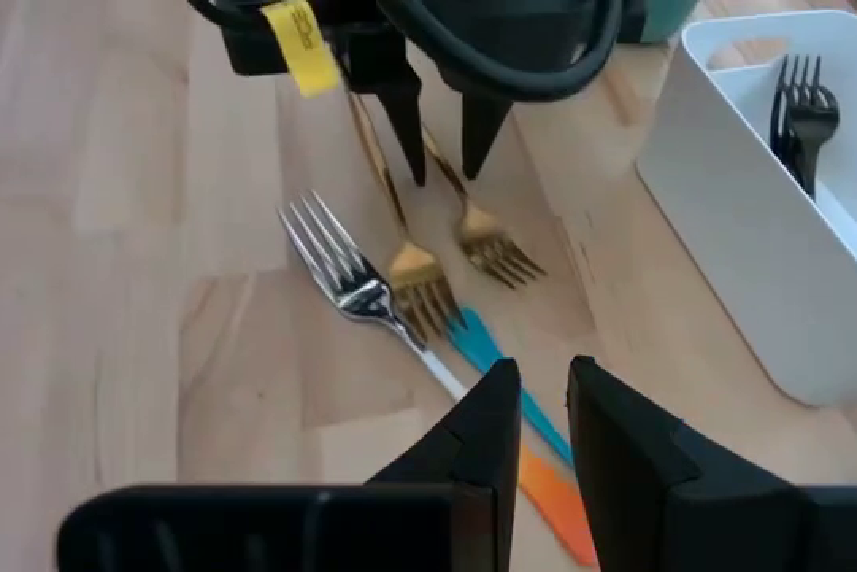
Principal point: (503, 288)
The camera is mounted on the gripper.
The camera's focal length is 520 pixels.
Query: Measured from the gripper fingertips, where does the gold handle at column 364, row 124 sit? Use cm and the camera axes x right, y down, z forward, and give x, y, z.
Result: (-8.9, -11.3, 18.5)
